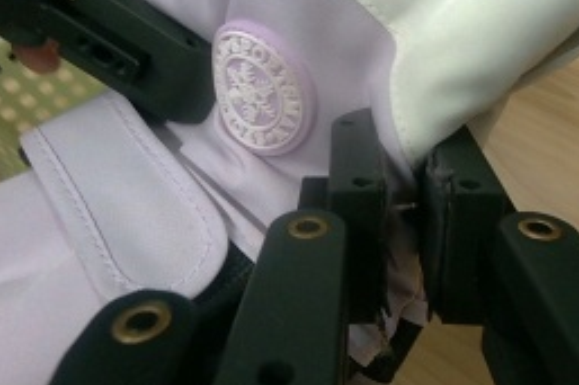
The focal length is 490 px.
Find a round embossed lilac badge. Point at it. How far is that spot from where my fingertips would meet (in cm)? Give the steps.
Where the fingertips would meet: pixel (384, 167), depth ≈ 11.2 cm
Round embossed lilac badge: pixel (262, 82), depth ≈ 9.4 cm
Forward = object depth − fingertip depth = 9.4 − 11.2 = -1.8 cm
Right of the fingertips ≈ -2.5 cm
Down from the fingertips ≈ -1.8 cm
Distance = √(forward² + right² + down²) = √((-1.8)² + (-2.5)² + (-1.8)²) = 3.6 cm
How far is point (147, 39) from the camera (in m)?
0.10
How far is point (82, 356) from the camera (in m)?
0.05
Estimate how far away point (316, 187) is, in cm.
8.5
